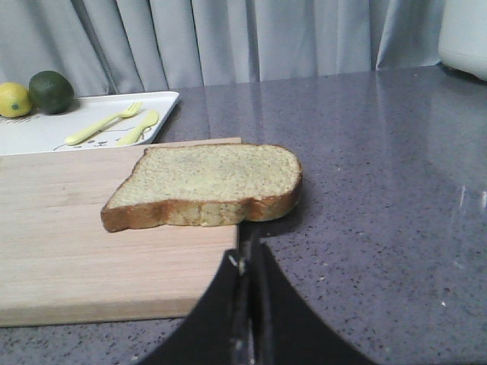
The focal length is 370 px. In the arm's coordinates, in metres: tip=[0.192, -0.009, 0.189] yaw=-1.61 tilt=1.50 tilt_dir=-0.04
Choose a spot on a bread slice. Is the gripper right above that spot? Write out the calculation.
Bread slice: pixel (222, 184)
Spot straight below the gripper: below the picture
Error right in the picture ≈ -0.022 m
Error up in the picture ≈ 0.158 m
Picture right, in the arm's axes = (cos(yaw), sin(yaw)) = (cos(-1.61), sin(-1.61)) = (-0.039, -0.999)
Picture up, in the arm's axes = (-sin(yaw), cos(yaw)) = (0.999, -0.039)
Move = error right · picture right + error up · picture up = -0.022 · (-0.039, -0.999) + 0.158 · (0.999, -0.039) = (0.159, 0.016) m
Target = tip + move = (0.192, -0.009) + (0.159, 0.016) = (0.351, 0.007) m
Distance to move = √(0.159² + 0.016²) = 0.160 m
Lined up (within 0.02 m)? 0.160 ≥ 0.02, so no
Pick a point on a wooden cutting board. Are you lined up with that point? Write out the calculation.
Wooden cutting board: pixel (68, 271)
Spot straight below the gripper: below the picture
Error right in the picture ≈ -0.117 m
Error up in the picture ≈ 0.093 m
Picture right, in the arm's axes = (cos(yaw), sin(yaw)) = (cos(-1.61), sin(-1.61)) = (-0.039, -0.999)
Picture up, in the arm's axes = (-sin(yaw), cos(yaw)) = (0.999, -0.039)
Move = error right · picture right + error up · picture up = -0.117 · (-0.039, -0.999) + 0.093 · (0.999, -0.039) = (0.097, 0.113) m
Target = tip + move = (0.192, -0.009) + (0.097, 0.113) = (0.289, 0.104) m
Distance to move = √(0.097² + 0.113²) = 0.149 m
Lined up (within 0.02 m)? 0.149 ≥ 0.02, so no
